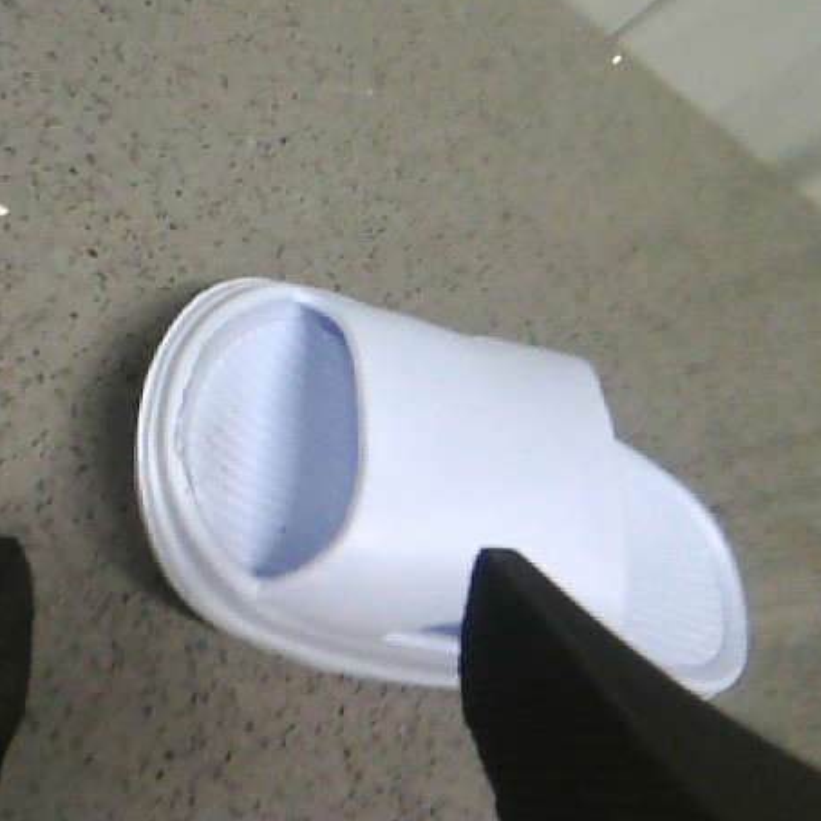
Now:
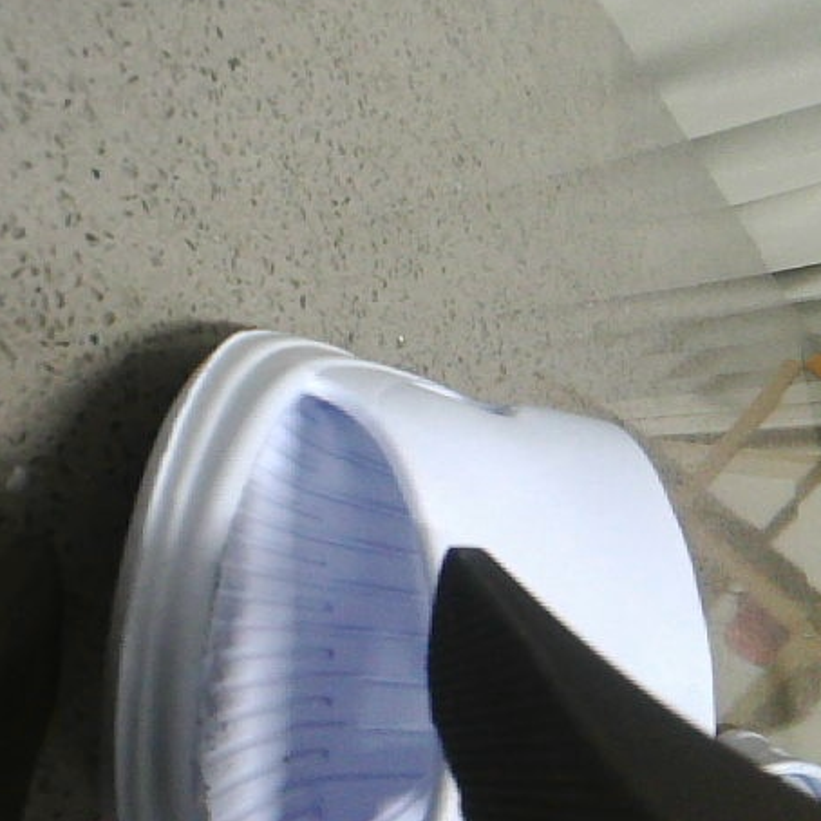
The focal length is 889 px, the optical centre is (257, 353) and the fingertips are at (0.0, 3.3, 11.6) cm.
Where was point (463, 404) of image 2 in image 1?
[428, 326]
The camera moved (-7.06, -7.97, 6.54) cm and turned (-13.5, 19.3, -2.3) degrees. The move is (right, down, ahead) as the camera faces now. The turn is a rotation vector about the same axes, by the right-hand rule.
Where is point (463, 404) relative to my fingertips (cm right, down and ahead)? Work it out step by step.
In image 1: (428, 326)
Lens distortion: small
Corrected for the turn = (428, 326) rotated by (13.5, -19.3, 2.3) degrees = (130, 111)
Parallax in x = 130 - 463 = -333 px
Pixels from centre = 130 - 257 = -127 px
Depth = (focal length * move right - pixels from centre * move ahead) / parallax = (889 * (-7.06) - (-127) * 6.54) / (-333) = (-6276.34 - (-830.58)) / (-333) = -5445.76 / (-333) = 16.4 cm
Right of the camera = (x - centre x) * depth / focal length = (463 - 257) * 16.4 / 889 = 3.8 cm
Down from the camera = (y - centre y) * depth / focal length = (404 - 353) * 16.4 / 889 = 0.9 cm
Offset = (right, down, depth) - fingertips = (3.8, 0.9, 16.4) - (0.0, 3.3, 11.6) = (3.8, -2.4, 4.8) cm
Between the fingers? no
